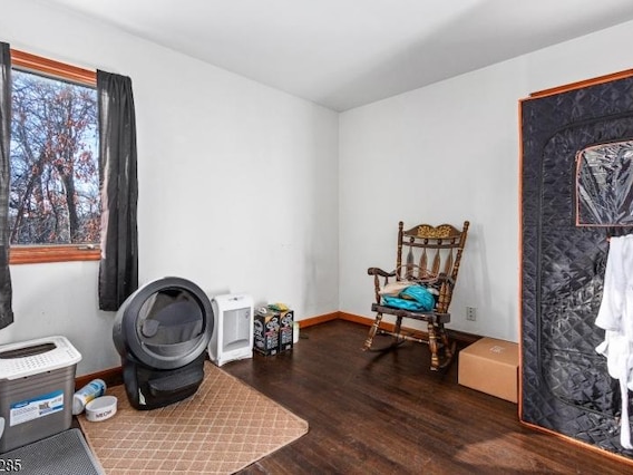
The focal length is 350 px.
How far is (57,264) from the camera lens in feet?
7.18

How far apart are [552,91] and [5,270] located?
303cm

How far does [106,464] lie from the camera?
1.52 metres

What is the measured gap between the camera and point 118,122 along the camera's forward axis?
2307 mm

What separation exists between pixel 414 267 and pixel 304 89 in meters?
1.98

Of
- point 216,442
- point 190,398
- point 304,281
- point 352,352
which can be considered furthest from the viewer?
point 304,281

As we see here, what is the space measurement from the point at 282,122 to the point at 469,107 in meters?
1.71

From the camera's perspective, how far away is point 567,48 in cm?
249

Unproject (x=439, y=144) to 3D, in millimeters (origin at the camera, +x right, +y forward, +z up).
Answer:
(1122, 3197, 847)

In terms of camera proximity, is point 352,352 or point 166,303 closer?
point 166,303

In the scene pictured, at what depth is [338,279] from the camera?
13.3ft

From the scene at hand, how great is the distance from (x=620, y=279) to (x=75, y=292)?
2953 mm

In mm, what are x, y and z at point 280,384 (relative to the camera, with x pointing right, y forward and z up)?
(-239, 2335, -972)

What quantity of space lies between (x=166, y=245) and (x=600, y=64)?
3.30 metres

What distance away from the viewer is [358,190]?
3867 mm

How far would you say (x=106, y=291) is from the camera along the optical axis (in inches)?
90.4

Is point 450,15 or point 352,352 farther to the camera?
point 352,352

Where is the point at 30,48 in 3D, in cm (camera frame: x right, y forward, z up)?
(-168, 207, 111)

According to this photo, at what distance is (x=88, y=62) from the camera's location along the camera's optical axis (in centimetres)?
228

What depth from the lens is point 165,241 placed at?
105 inches

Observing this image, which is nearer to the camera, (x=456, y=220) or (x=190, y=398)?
(x=190, y=398)

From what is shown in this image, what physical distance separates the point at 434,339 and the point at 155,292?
191 cm

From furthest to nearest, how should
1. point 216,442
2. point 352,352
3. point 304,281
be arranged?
1. point 304,281
2. point 352,352
3. point 216,442
